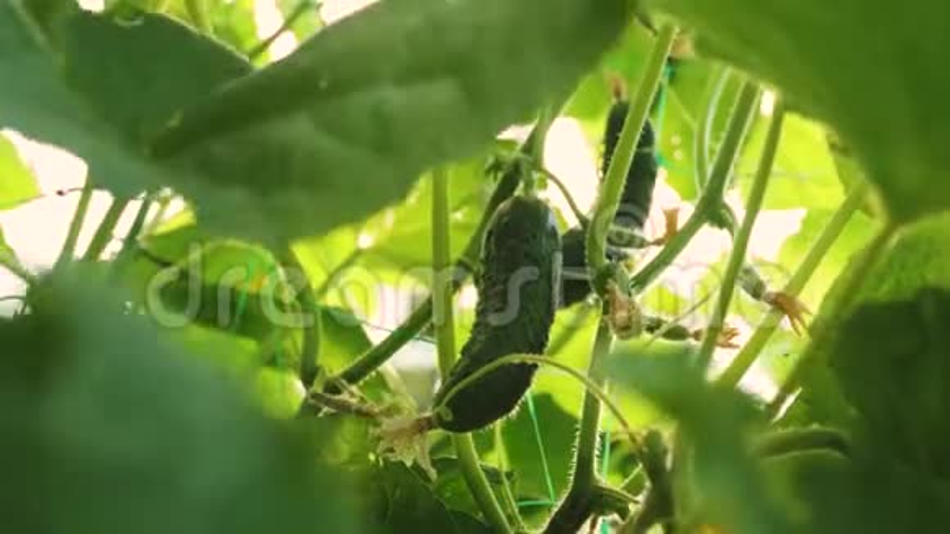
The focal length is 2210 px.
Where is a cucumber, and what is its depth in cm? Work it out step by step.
Pixel: (505, 315)
Opposite edges: (469, 431), (539, 200)
Apparent span = √((539 - 469)² + (431 - 200)²) = 241 px
True span ≈ 10.1 cm
Distance from the camera = focal length × true span / apparent span = 2210 × 10.1 / 241 = 92.6 cm
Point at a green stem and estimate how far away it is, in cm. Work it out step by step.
Pixel: (744, 236)
Opposite edges: (705, 367), (783, 105)
Apparent span = √((783 - 705)² + (367 - 105)²) = 273 px
True span ≈ 10.5 cm
Distance from the camera = focal length × true span / apparent span = 2210 × 10.5 / 273 = 85.0 cm
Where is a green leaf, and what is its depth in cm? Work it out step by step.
Pixel: (138, 77)
Opposite edges: (66, 63), (248, 72)
Apparent span = √((248 - 66)² + (72 - 63)²) = 182 px
True span ≈ 6.1 cm
Distance from the camera = focal length × true span / apparent span = 2210 × 6.1 / 182 = 74.1 cm
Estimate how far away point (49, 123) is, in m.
0.697
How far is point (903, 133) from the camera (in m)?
0.655
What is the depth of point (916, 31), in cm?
64.1
